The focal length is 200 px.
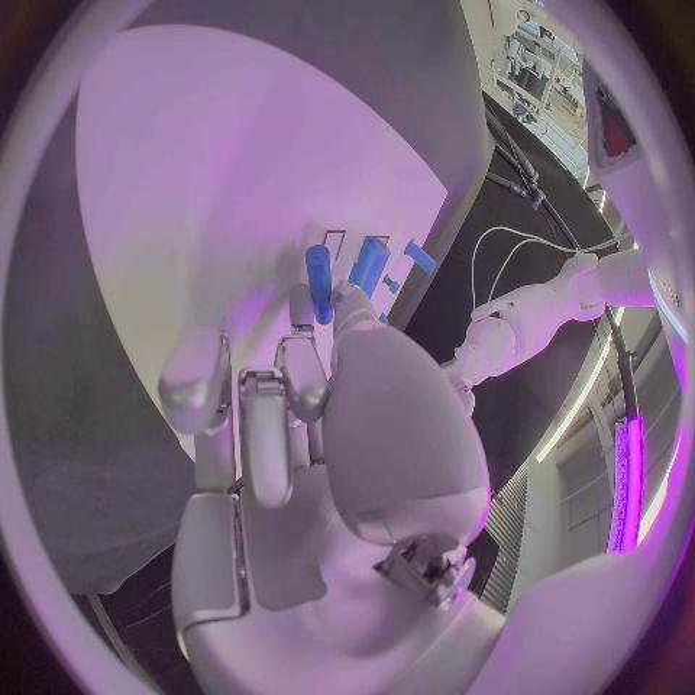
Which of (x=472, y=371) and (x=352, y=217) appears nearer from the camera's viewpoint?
(x=352, y=217)

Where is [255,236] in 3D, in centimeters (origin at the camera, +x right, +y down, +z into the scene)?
(-4.3, -4.4, 8.7)

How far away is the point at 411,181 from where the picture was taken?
0.162m

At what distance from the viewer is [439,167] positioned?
0.612ft

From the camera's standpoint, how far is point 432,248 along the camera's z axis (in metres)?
0.379

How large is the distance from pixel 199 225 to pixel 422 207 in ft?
0.806

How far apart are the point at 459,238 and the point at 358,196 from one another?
2.152 feet

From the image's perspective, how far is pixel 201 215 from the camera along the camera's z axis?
0.200ft

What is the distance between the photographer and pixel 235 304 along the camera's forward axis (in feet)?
0.334

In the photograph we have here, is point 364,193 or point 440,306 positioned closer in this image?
point 364,193

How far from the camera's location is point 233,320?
0.107 metres

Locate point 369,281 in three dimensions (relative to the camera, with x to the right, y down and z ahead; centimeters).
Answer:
(2.3, -4.1, 15.1)

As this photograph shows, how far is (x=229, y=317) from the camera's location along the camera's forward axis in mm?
103

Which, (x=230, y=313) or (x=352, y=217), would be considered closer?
(x=230, y=313)

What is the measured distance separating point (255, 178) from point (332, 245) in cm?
7.0

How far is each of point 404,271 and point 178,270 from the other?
1.009 feet

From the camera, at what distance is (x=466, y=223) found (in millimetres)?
547

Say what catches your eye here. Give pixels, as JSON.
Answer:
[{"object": "small blue cylindrical peg", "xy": [317, 278]}]
